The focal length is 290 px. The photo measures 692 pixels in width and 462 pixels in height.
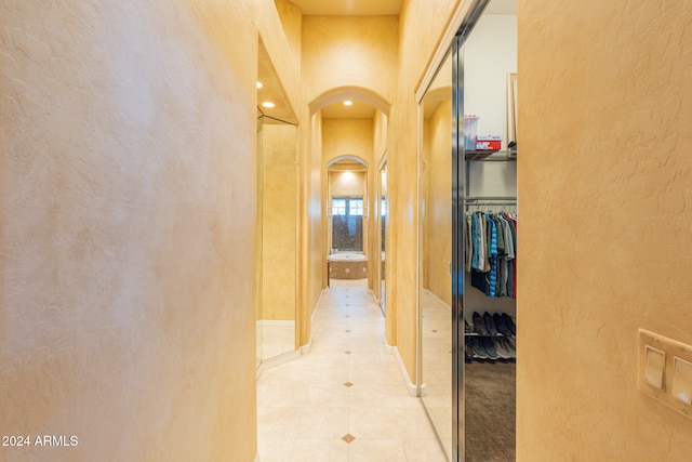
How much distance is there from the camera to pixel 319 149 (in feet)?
17.8

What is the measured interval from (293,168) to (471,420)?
2927 millimetres

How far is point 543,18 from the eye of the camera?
83 cm

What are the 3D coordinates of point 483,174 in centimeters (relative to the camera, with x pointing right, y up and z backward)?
(147, 60, -310)

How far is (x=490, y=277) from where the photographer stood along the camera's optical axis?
2727 mm

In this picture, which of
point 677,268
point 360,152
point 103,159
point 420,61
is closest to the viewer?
point 677,268

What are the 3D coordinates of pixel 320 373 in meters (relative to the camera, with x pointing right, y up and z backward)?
(-0.26, -1.45, -2.94)

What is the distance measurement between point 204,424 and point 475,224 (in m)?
2.40

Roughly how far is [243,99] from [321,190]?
433 centimetres

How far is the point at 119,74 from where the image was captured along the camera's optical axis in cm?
68

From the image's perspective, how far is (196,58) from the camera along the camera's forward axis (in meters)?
1.04

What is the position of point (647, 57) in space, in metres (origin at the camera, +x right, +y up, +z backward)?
(0.56, 0.32, -0.53)

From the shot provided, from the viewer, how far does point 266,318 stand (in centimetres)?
393

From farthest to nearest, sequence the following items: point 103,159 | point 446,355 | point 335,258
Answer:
point 335,258 → point 446,355 → point 103,159

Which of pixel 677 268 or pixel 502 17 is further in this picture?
pixel 502 17

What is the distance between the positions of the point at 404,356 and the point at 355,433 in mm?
956

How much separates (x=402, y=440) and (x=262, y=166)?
3.13 metres

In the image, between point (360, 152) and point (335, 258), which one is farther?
point (335, 258)

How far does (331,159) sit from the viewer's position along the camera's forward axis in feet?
21.3

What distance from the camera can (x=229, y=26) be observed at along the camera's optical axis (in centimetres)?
133

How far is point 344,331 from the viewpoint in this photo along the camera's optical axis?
416cm

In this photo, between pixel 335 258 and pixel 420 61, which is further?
pixel 335 258

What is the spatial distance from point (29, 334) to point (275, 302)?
11.6 ft
